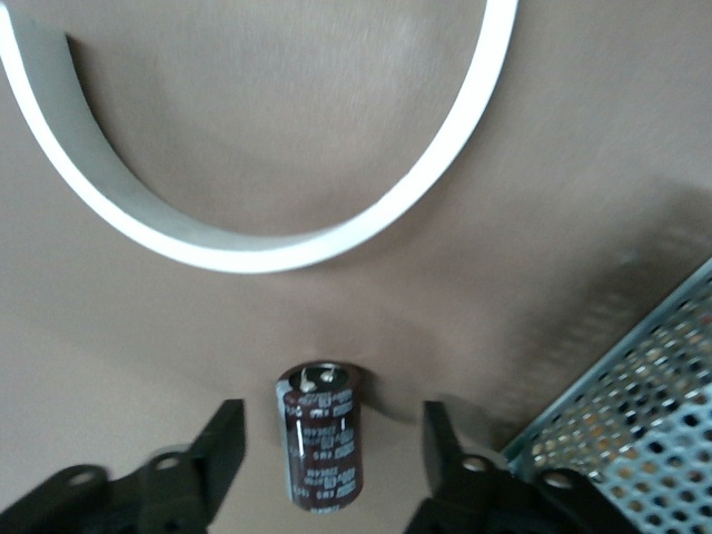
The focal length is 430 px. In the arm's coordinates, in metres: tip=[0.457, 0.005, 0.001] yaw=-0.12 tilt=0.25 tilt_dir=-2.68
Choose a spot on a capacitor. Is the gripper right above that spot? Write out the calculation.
Capacitor: at (317, 392)
Spot straight below the gripper: (332, 434)
Offset right in the picture ≈ -0.001 m
Offset up in the picture ≈ 0.024 m
Picture right, in the arm's axes = (cos(yaw), sin(yaw)) = (cos(-0.12), sin(-0.12)) = (0.993, -0.120)
Picture up, in the arm's axes = (-sin(yaw), cos(yaw)) = (0.120, 0.993)
Move = offset right × picture right + offset up × picture up = -0.001 × (0.993, -0.120) + 0.024 × (0.120, 0.993) = (0.002, 0.024) m
Goal = tip + move = (0.457, 0.005) + (0.002, 0.024) = (0.459, 0.029) m
Distance to move = √(0.002² + 0.024²) = 0.024 m
Lined up (within 0.02 m)? 0.024 ≥ 0.02, so no
